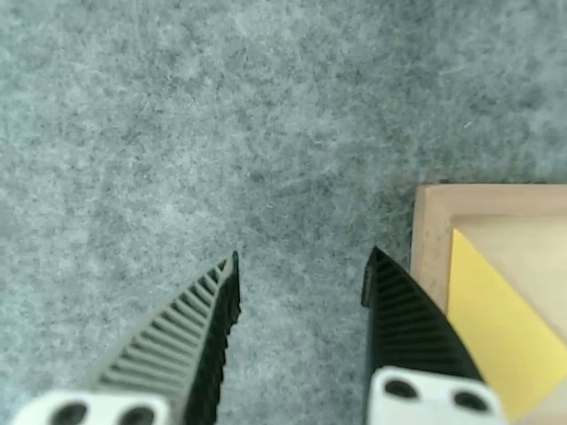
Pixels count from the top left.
which one closer to camera, point (x=114, y=356) or the grey carpet at (x=178, y=133)?
Point (x=114, y=356).

Please determine how far apart point (x=374, y=276) and the square wooden tray at (x=430, y=240) are.
Approximately 1.2 in.

Find the distance between the large yellow triangle at (x=505, y=328) and the camera.
Approximately 5.3 in.

In three-dimensional space, how far apart are the grey carpet at (x=178, y=133) and the large yellow triangle at (x=505, y=328)?
Approximately 4.9 in.

Is point (x=363, y=330) out past 4.4 in from the camera? Yes or no?
Yes.

whether point (x=473, y=161) is farther from the viewer than point (x=374, y=276)
Yes or no?
Yes.

